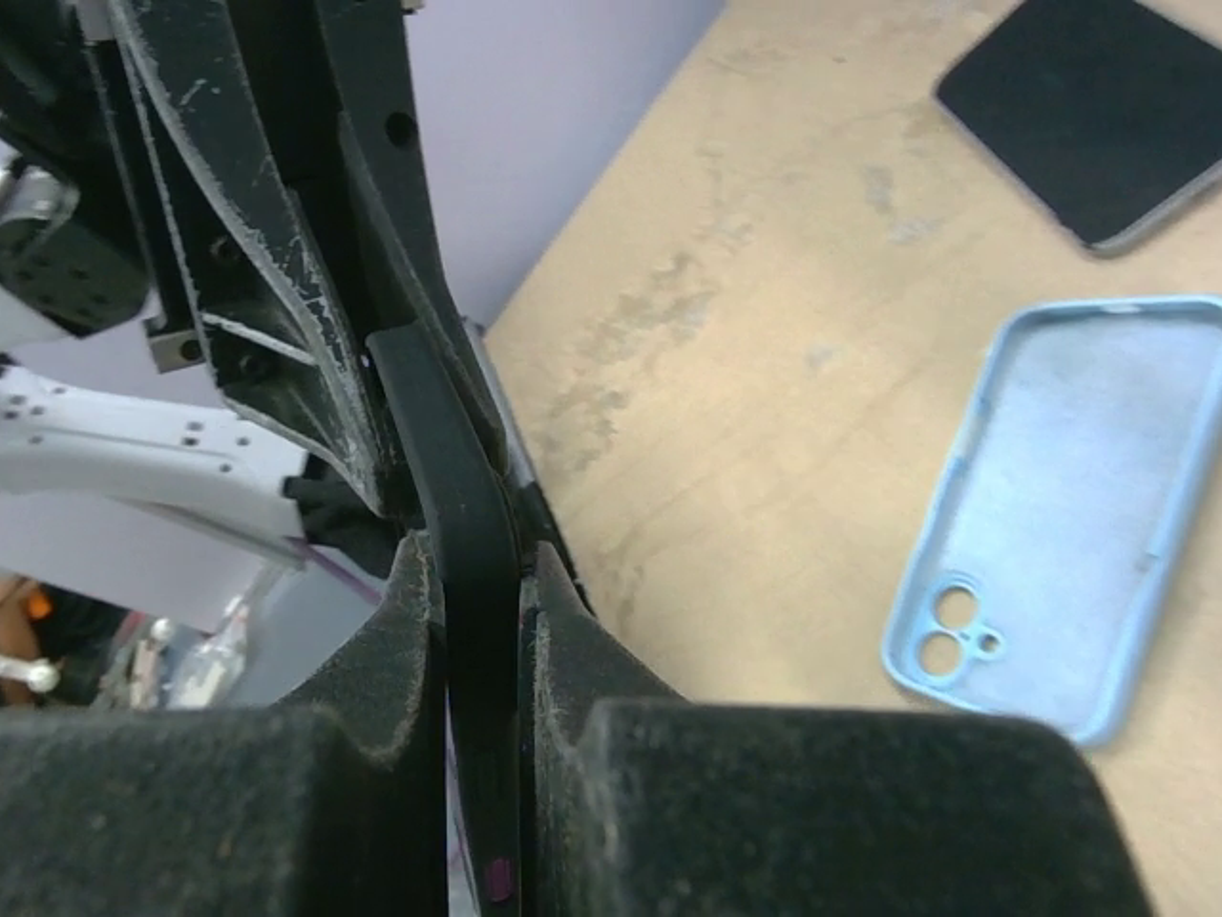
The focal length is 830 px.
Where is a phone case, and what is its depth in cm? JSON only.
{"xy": [1074, 476], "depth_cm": 27.8}
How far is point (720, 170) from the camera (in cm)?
53.2
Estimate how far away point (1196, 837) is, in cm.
22.0
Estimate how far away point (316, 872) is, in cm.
3.2
